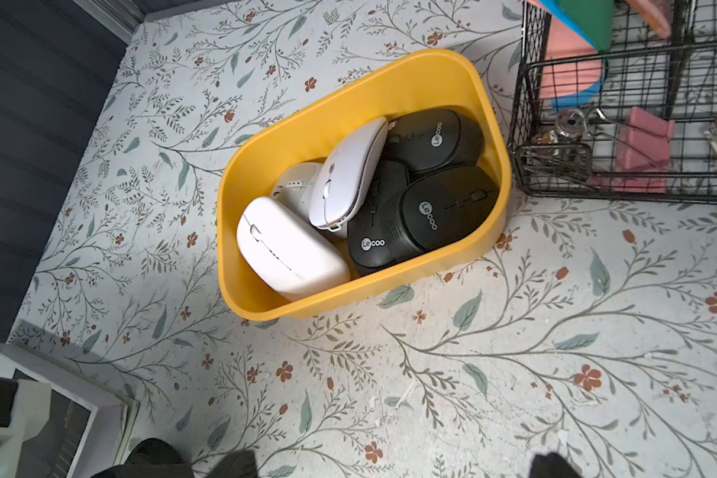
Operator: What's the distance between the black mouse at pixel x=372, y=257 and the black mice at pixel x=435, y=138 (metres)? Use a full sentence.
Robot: The real-world distance between the black mouse at pixel x=372, y=257 and the black mice at pixel x=435, y=138 is approximately 0.105 m.
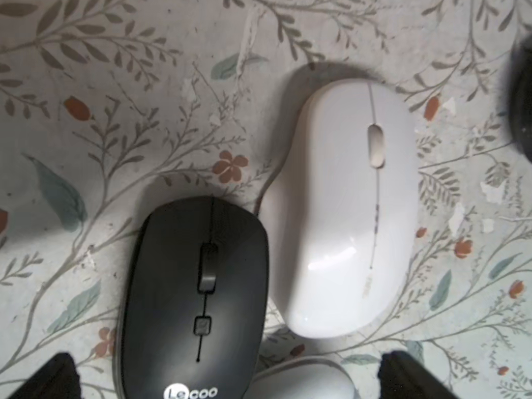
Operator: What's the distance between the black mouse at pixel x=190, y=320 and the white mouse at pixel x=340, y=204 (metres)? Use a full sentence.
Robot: The real-world distance between the black mouse at pixel x=190, y=320 and the white mouse at pixel x=340, y=204 is approximately 0.069 m.
